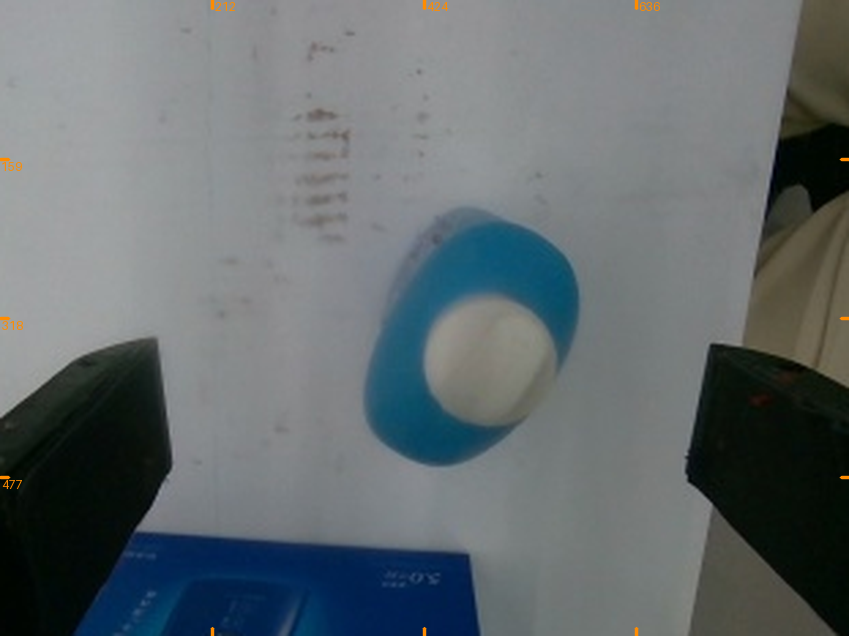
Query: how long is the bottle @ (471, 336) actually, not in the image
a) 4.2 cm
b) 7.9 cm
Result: b) 7.9 cm
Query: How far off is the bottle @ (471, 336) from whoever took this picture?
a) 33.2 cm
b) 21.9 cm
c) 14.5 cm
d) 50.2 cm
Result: c) 14.5 cm
